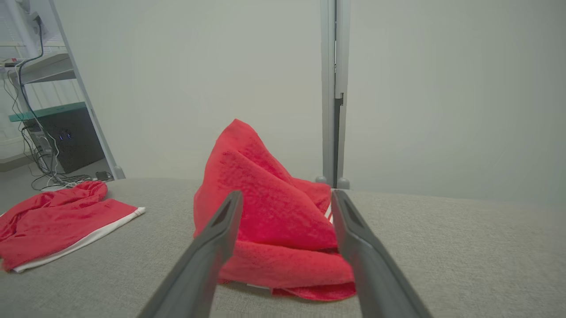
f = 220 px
Distance of the surface at 519,92 from the lens? Round it. Reply in plain English. -> It's roughly 47 cm from the lens.
Along the viewing direction, how far away is the surface at 407,163? Round it. Reply in plain English. -> Maybe 62 cm.
What's the depth of the surface at 375,144 in this frame? Round it. Reply in plain English. -> Close to 63 cm.
The surface at 417,22 — depth? Round it. Reply in plain English. -> Its depth is about 49 cm.
How far is the surface at 375,144 located from the surface at 419,209? Round it. Reply in plain English. -> Estimated: 35 cm.
